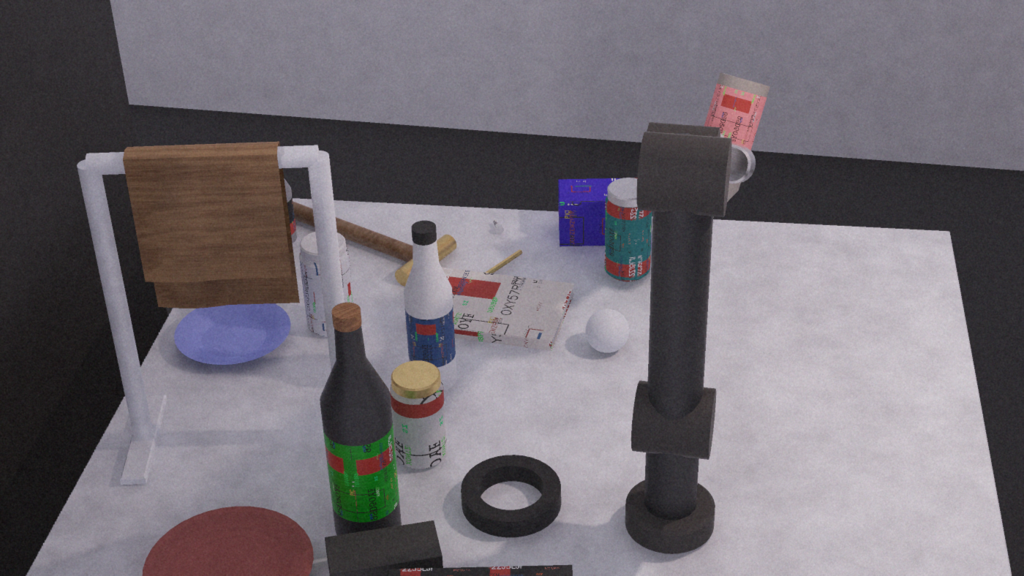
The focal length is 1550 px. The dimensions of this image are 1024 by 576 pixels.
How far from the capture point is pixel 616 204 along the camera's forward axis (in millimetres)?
2105

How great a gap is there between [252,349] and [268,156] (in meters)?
0.451

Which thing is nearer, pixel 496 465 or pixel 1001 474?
pixel 496 465

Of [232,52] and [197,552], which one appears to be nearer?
[197,552]

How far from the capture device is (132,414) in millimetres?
1870

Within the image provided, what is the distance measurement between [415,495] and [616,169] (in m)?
2.597

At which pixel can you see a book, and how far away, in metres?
(507,308), 2.098 metres

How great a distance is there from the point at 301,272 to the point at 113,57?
501 millimetres

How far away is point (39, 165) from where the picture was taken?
2.045m

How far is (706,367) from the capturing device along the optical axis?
6.581 feet

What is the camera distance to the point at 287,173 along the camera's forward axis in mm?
4344

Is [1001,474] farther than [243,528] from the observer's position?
Yes

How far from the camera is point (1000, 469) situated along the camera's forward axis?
3.246 meters

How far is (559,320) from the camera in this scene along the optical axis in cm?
207.3

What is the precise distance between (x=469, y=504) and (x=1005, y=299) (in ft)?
7.734

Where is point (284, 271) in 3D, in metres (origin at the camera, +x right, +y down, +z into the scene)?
(-0.257, -0.019, 1.751)

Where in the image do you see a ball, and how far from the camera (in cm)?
[607, 330], 200.0 cm

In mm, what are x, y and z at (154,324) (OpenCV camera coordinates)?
(-577, 58, 2505)

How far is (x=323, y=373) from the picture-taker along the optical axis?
2015mm
